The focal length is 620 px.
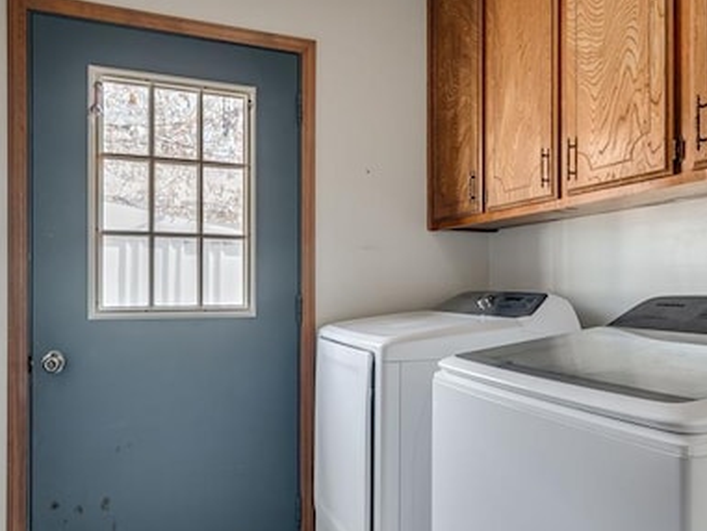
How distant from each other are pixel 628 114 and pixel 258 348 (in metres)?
1.58

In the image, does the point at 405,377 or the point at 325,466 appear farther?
the point at 325,466

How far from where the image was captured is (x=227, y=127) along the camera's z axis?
8.10ft

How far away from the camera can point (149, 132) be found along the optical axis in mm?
2373

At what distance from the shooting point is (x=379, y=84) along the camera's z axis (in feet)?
8.77

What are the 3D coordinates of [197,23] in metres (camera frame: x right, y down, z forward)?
(-0.58, -0.92, 2.43)

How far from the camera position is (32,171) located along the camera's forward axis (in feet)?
7.35

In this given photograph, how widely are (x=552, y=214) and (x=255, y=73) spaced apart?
1.28 meters

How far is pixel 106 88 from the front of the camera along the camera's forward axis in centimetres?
234

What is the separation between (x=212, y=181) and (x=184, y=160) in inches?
4.8

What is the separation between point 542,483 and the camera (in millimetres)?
1019

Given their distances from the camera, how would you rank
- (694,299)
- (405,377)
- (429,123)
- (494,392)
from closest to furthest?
(494,392), (694,299), (405,377), (429,123)

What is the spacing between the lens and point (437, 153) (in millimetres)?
2651

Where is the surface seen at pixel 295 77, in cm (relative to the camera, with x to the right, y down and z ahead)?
(-23, -76, 256)

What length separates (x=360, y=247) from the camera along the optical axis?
2.61 m

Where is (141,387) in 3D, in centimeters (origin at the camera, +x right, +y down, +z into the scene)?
(-76, 45, 233)

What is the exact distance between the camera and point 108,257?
2316 mm

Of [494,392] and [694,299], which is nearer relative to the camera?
[494,392]

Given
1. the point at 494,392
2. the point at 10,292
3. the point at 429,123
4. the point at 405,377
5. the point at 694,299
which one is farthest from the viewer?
the point at 429,123

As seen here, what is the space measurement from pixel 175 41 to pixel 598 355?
194cm

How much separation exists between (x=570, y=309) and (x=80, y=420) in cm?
176

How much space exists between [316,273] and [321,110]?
675 mm

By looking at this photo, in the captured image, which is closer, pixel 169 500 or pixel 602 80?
pixel 602 80
